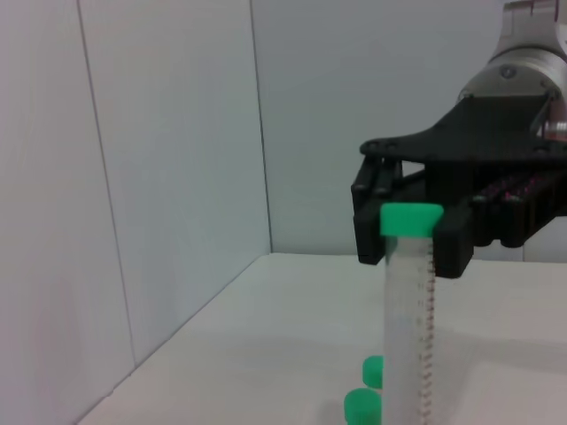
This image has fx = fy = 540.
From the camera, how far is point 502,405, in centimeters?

46.6 centimeters

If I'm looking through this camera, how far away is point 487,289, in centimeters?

70.4 centimeters

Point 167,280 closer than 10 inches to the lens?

nope

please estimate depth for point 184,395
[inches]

20.2 inches

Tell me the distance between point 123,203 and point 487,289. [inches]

18.4 inches

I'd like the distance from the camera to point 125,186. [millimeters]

545 millimeters

